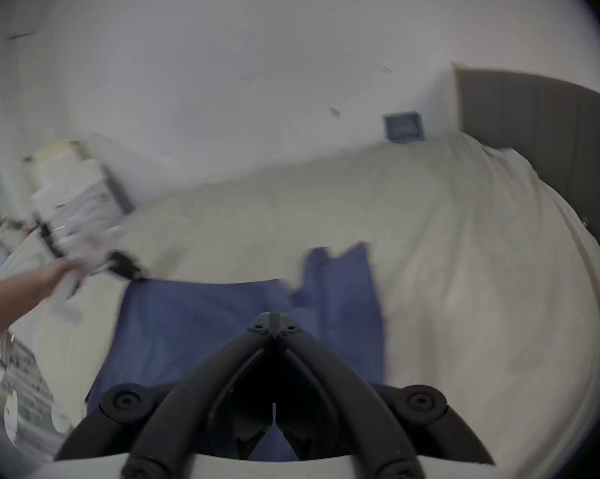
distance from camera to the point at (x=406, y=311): 27.2 centimetres.
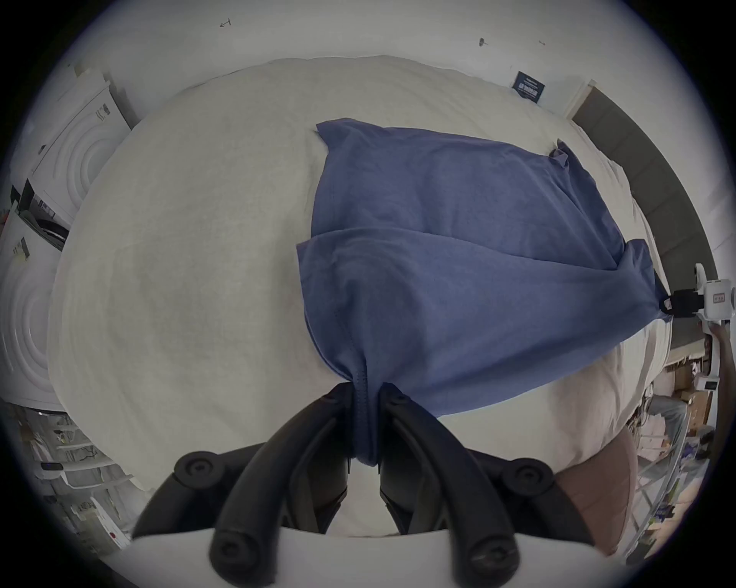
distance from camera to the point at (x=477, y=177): 22.8 centimetres.
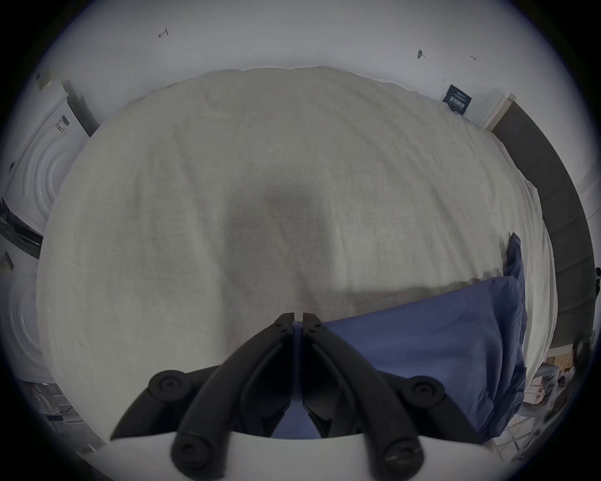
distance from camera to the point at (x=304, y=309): 15.5 centimetres.
